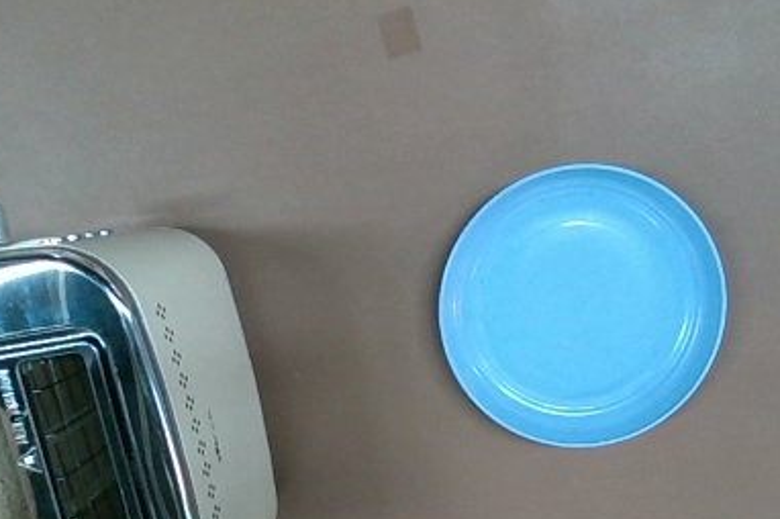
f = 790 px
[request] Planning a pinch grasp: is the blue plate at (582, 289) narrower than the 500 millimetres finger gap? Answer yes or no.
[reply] yes
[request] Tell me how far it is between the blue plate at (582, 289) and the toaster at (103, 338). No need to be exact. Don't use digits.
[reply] three hundred twenty millimetres
